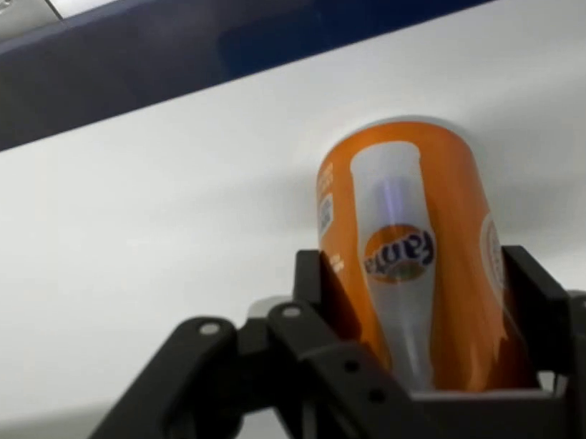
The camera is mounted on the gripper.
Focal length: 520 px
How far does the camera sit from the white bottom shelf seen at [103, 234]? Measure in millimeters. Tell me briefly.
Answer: 210 mm from the camera.
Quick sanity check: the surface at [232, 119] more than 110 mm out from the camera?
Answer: yes
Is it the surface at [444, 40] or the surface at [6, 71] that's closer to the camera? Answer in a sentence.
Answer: The surface at [444, 40] sits closer.
